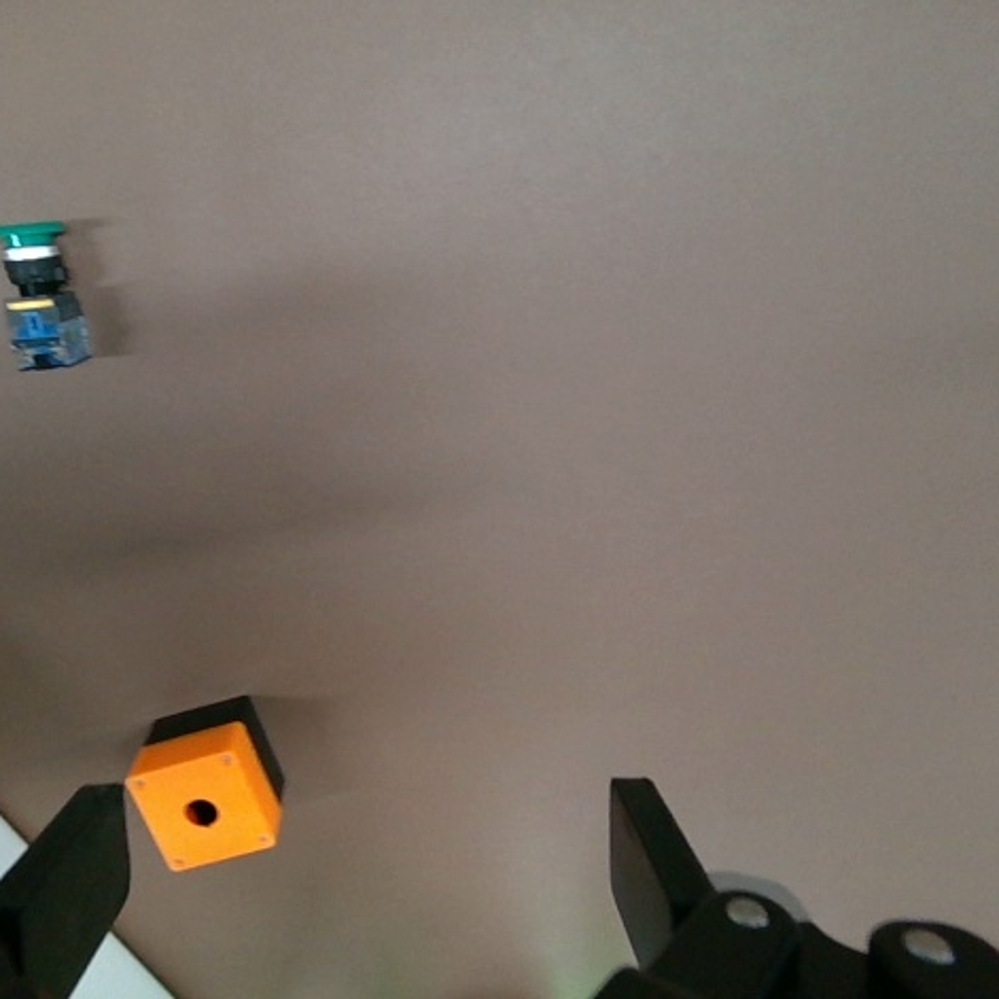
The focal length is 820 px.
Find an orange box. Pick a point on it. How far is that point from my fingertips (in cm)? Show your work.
Where the fingertips would meet: at (368, 792), depth ~ 16.4 cm
Orange box: at (202, 781), depth ~ 51.1 cm
Forward = object depth - fingertip depth = 51.1 - 16.4 = 34.7 cm
Right of the fingertips ~ -12.7 cm
Down from the fingertips ~ 12.0 cm
Straight-line distance = sqrt(forward**2 + right**2 + down**2) = sqrt(34.7**2 + (-12.7)**2 + 12.0**2) = 38.9 cm
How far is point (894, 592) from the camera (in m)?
0.55
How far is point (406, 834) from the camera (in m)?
0.61
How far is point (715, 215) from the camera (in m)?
0.47
